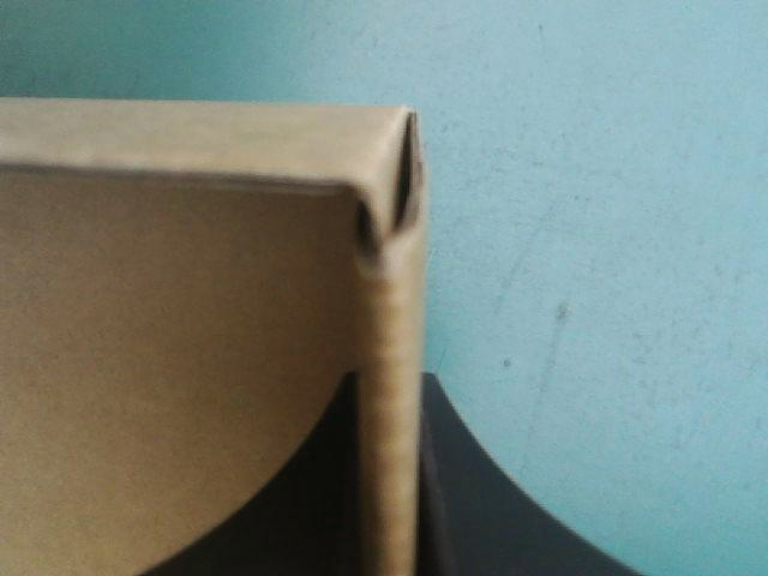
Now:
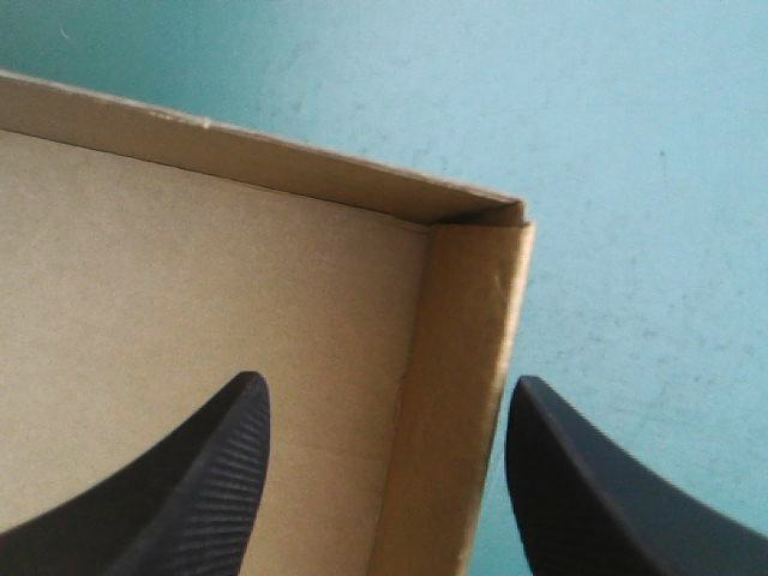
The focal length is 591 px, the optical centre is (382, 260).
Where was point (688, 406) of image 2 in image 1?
[570, 218]
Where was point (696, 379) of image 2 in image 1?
[575, 197]
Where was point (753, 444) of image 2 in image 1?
[624, 246]
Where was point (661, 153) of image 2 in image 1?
[538, 27]
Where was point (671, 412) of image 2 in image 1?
[557, 223]
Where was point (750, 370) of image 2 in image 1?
[617, 189]
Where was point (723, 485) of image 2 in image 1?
[602, 279]
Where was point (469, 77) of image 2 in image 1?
out of view
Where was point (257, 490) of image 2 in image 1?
on the gripper
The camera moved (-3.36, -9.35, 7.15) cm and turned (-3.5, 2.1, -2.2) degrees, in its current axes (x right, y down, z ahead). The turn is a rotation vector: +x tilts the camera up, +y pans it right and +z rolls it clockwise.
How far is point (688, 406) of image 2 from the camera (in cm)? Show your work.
In image 1: (570, 218)
Lens distortion: small
Without the rotation = (570, 218) rotated by (3.5, -2.1, 2.2) degrees = (550, 189)
Parallax in y = 189 - 406 = -217 px
Pixels from centre = 189 - 260 = -71 px
Depth = (focal length * move down - pixels from centre * move ahead) / parallax = (591 * (-9.35) - (-71) * 7.15) / (-217) = (-5525.85 - (-507.65)) / (-217) = -5018.2 / (-217) = 23.1 cm
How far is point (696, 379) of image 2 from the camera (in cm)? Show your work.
In image 1: (575, 197)
Lens distortion: small
Without the rotation = (575, 197) rotated by (3.5, -2.1, 2.2) degrees = (556, 168)
Parallax in y = 168 - 379 = -211 px
Pixels from centre = 168 - 260 = -92 px
Depth = (focal length * move down - pixels from centre * move ahead) / parallax = (591 * (-9.35) - (-92) * 7.15) / (-211) = (-5525.85 - (-657.8)) / (-211) = -4868.05 / (-211) = 23.1 cm
